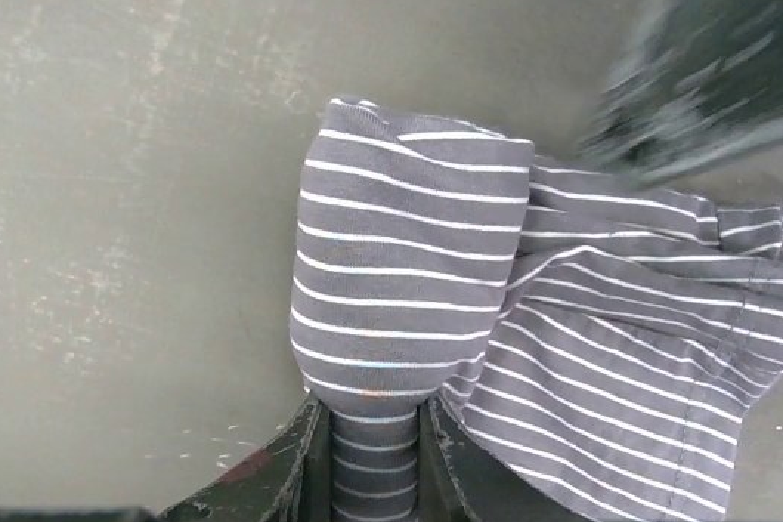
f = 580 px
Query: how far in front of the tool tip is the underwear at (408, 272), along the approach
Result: 9 millimeters
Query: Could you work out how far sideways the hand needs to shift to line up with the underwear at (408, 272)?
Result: 7 millimeters right
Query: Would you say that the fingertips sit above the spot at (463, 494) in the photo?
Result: yes
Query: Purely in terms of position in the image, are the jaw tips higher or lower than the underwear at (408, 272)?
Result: lower
